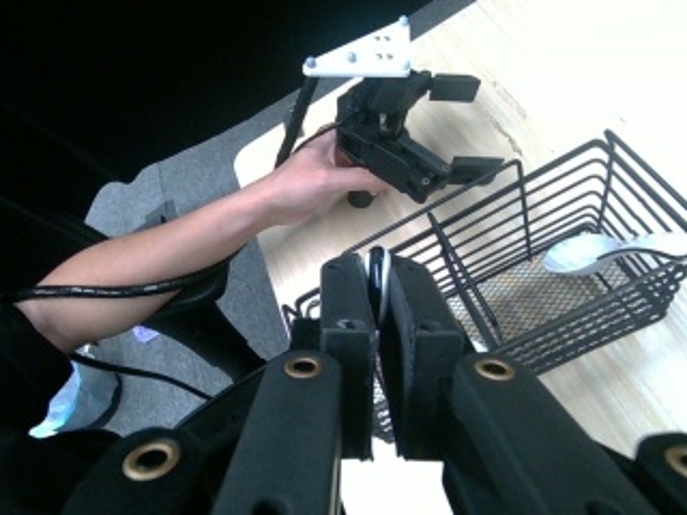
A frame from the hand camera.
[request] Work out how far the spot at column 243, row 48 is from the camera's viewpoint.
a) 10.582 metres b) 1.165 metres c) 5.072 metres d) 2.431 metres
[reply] b
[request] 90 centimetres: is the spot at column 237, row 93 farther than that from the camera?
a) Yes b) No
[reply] a
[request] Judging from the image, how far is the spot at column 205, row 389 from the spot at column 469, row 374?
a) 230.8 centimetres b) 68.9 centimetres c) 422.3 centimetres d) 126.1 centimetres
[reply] d
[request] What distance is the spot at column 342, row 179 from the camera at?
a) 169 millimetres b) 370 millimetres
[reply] b
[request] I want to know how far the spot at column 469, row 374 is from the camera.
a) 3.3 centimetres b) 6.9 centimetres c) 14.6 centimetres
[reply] b
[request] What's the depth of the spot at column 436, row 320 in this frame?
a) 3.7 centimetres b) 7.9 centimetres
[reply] b
